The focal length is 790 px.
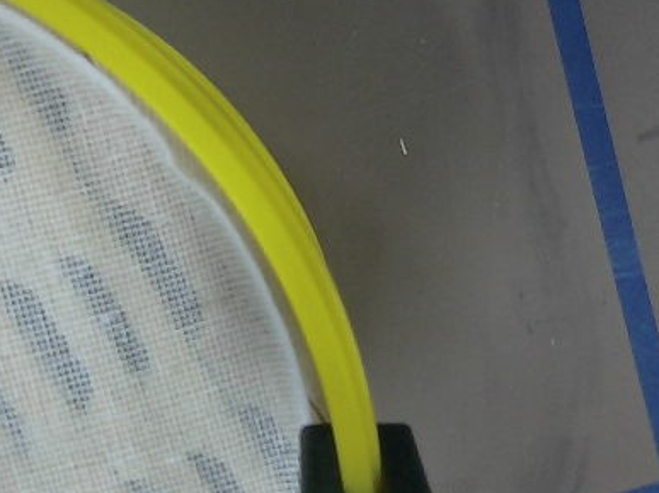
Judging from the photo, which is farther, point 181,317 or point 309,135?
point 309,135

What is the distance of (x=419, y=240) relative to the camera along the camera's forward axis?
25.6cm

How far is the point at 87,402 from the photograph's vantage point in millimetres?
170

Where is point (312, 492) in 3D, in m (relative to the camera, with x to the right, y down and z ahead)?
(-0.003, 0.041, 0.135)

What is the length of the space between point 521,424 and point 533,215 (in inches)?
2.74

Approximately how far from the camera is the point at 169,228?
0.16 metres

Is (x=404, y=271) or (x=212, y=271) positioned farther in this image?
(x=404, y=271)

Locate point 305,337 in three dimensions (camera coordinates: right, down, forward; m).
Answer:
(-0.004, 0.015, 0.134)

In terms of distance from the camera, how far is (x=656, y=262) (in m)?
0.26

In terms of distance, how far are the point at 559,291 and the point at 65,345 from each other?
16.1 cm

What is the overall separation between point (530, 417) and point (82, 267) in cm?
16.5

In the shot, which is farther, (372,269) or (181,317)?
(372,269)

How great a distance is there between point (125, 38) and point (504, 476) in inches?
8.09

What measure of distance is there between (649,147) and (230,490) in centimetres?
17.3

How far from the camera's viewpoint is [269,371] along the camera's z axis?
0.537 ft

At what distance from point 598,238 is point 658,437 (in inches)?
2.78

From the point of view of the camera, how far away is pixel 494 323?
0.26m

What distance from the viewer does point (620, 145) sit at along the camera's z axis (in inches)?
10.06

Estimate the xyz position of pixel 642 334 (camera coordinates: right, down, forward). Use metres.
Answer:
(0.103, 0.029, 0.266)

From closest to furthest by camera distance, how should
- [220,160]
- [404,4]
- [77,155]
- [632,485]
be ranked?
[220,160] < [77,155] < [404,4] < [632,485]

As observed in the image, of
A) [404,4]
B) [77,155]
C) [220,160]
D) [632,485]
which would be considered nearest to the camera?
[220,160]

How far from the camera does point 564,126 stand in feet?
0.83

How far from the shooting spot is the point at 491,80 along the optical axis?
0.817 feet
